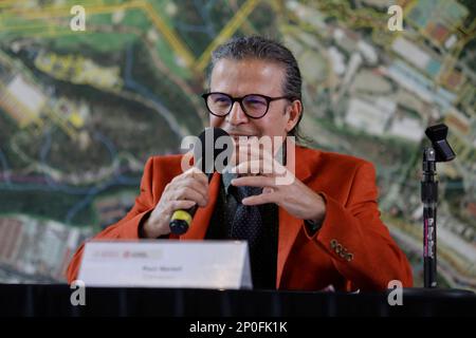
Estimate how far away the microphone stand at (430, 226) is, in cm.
540.0
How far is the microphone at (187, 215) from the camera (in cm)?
544.8
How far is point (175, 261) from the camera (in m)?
5.000
